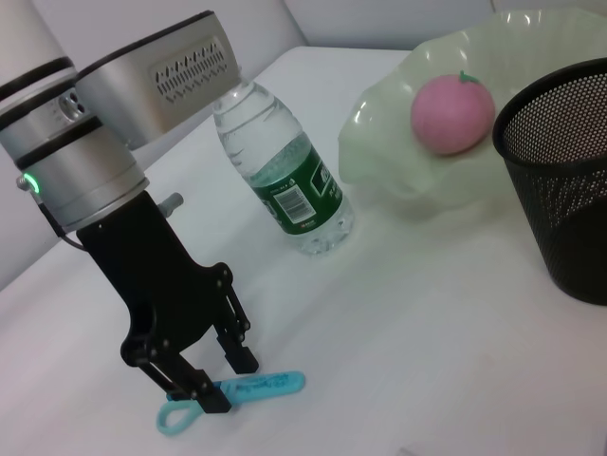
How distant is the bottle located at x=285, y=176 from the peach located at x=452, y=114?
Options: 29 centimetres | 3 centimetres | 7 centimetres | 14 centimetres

14 centimetres

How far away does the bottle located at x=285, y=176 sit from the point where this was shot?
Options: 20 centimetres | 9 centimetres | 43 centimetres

43 centimetres

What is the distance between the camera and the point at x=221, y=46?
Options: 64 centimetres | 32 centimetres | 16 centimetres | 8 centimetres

32 centimetres

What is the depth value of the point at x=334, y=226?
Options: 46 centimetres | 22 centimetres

46 centimetres

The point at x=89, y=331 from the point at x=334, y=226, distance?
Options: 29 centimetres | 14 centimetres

29 centimetres

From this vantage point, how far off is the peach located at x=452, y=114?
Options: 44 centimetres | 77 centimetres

44 centimetres

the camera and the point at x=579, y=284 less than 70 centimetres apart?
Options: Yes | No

Yes

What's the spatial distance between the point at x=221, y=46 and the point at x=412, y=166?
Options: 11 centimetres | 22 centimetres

22 centimetres

